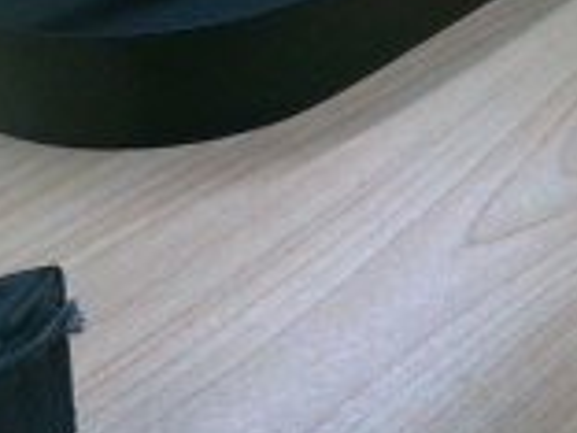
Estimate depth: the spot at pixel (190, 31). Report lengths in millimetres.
171
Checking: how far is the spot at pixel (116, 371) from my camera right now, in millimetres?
147
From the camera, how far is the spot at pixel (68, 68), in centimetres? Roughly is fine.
17
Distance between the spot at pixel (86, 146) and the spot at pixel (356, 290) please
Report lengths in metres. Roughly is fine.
0.07
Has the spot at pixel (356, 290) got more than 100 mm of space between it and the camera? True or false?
True
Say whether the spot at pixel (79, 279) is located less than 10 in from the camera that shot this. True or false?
True
